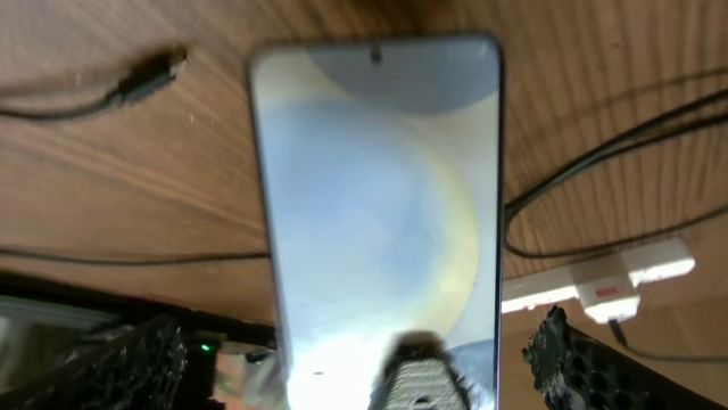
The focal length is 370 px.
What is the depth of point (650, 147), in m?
0.220
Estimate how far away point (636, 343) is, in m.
0.656
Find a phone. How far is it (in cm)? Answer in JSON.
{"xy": [378, 113], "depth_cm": 10.4}
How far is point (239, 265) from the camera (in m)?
0.319
